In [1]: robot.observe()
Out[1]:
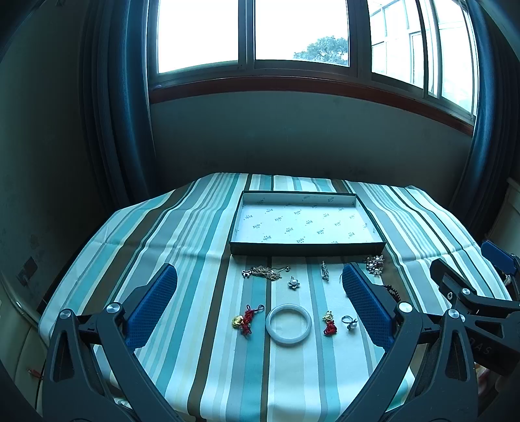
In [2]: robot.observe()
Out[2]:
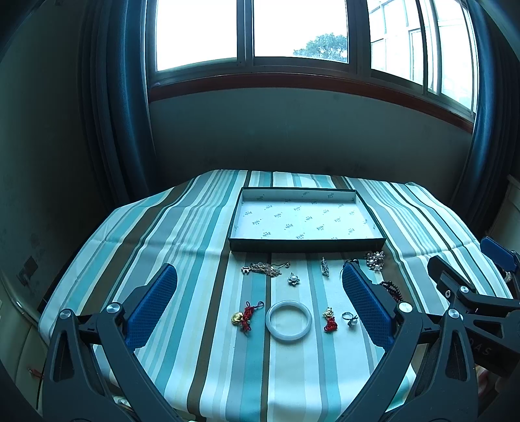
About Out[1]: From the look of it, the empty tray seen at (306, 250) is 379mm from the camera.
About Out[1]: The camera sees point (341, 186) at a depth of 685mm.
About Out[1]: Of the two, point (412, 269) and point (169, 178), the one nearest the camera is point (412, 269).
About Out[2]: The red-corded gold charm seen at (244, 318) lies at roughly 267mm from the camera.
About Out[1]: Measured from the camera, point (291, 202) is 554mm away.
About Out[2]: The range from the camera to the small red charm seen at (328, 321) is 255mm.
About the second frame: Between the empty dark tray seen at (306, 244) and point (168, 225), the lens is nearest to the empty dark tray seen at (306, 244).
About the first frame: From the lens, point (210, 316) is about 280mm away.
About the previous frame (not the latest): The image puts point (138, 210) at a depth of 535mm.
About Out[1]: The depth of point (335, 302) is 297mm.
